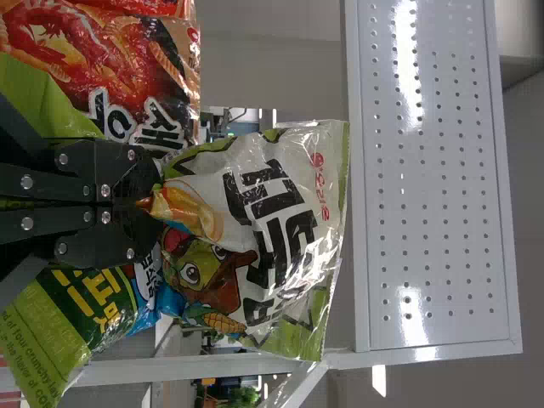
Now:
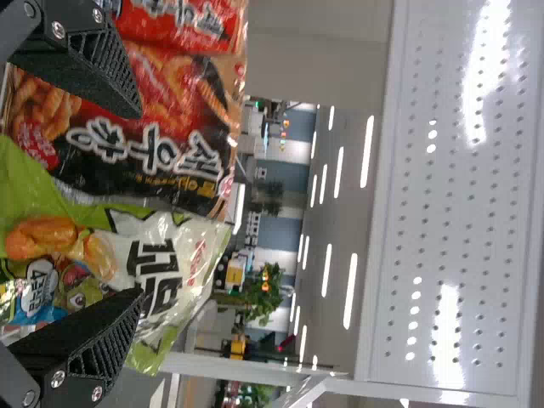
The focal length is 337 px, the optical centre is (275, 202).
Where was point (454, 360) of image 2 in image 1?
[450, 313]
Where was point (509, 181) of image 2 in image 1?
[472, 130]
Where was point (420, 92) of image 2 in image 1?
[378, 50]
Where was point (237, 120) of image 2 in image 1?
[196, 90]
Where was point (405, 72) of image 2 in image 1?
[361, 32]
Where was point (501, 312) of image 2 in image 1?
[484, 258]
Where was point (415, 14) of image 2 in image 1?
out of view
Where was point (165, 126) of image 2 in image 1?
[115, 91]
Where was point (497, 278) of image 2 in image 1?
[476, 225]
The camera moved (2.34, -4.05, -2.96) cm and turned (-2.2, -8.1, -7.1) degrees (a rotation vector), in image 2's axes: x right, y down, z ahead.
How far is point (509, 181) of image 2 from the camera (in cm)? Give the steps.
Same point in image 1: (472, 130)
Lens distortion: small
Corrected for the turn = (472, 130) rotated by (2.2, 8.1, 7.1) degrees = (554, 139)
Shift in x = 554 − 509 = 45 px
Pixels from centre = 554 − 275 = 279 px
Depth = (focal length × move right − pixels from centre × move ahead) / shift = (337 × 2.34 − 279 × (-2.96)) / 45 = (788.58 − (-825.84)) / 45 = 1614.42 / 45 = 35.9 cm
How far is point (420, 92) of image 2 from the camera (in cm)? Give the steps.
Same point in image 1: (378, 50)
Lens distortion: small
Corrected for the turn = (378, 50) rotated by (2.2, 8.1, 7.1) degrees = (456, 43)
Shift in y = 43 − 92 = -49 px
Pixels from centre = 43 − 202 = -159 px
Depth = (focal length × move down − pixels from centre × move ahead) / shift = (337 × (-4.05) − (-159) × (-2.96)) / (-49) = (-1364.85 − 470.64) / (-49) = -1835.49 / (-49) = 37.5 cm
